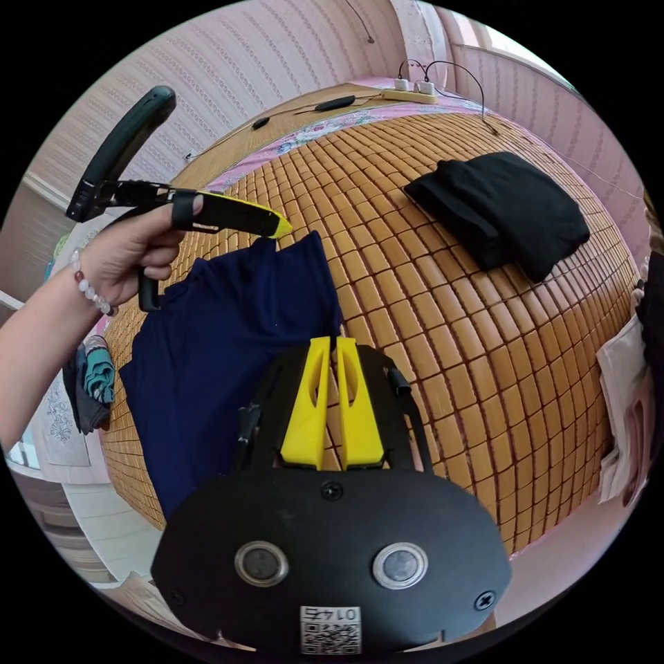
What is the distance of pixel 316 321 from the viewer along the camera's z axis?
0.20 meters

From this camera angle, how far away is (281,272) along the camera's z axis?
22.5cm

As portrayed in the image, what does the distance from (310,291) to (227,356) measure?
0.443 ft

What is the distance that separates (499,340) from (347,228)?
0.710ft

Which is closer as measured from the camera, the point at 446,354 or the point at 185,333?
the point at 446,354

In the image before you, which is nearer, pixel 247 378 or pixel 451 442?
pixel 451 442

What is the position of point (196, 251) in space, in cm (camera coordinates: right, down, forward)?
(-29.6, -18.9, 33.1)

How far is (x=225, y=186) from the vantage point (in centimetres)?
38.3

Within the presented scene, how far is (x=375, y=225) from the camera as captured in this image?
21.2 cm

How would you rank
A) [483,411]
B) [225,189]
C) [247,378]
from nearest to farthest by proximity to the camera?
[483,411] < [247,378] < [225,189]

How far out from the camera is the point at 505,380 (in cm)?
13.6

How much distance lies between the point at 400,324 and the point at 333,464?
15.3 centimetres

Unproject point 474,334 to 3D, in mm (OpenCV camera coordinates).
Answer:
(133, -5, 154)

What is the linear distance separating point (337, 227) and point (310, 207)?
0.229 ft

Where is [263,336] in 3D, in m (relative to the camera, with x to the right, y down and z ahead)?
(-0.079, -0.003, 0.213)

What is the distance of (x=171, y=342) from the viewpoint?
28.5 cm

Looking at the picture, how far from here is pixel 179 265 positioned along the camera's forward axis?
1.130 ft

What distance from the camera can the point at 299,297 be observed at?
21.3cm

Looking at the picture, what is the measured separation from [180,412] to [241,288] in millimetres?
225

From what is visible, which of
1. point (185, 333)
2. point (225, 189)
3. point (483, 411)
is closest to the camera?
point (483, 411)

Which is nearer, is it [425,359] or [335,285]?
[425,359]

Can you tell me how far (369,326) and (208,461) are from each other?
279 mm

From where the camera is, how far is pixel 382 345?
18.0 cm
